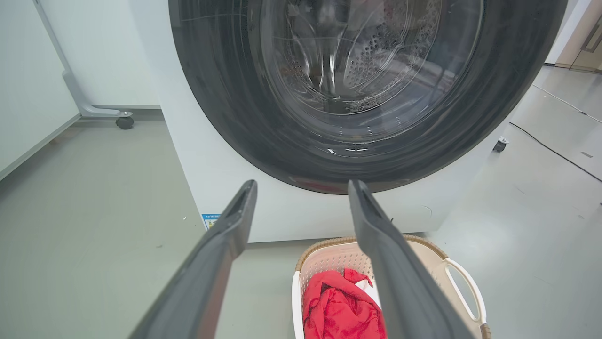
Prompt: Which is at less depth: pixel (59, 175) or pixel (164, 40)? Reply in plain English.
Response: The closer one is pixel (164, 40).

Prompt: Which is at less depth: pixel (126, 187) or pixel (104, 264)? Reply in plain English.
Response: The closer one is pixel (104, 264).

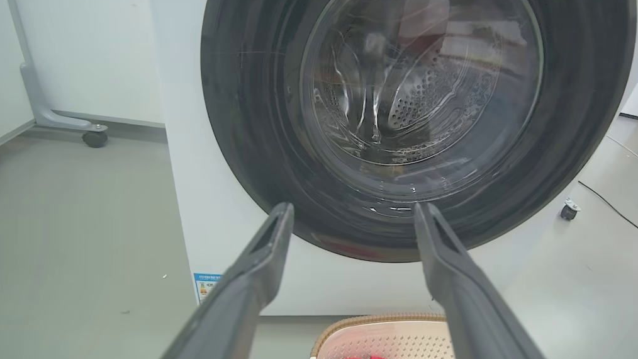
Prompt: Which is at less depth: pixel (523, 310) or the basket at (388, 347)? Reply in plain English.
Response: The closer one is the basket at (388, 347).

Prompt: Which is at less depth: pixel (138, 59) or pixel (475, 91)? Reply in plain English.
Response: The closer one is pixel (475, 91).

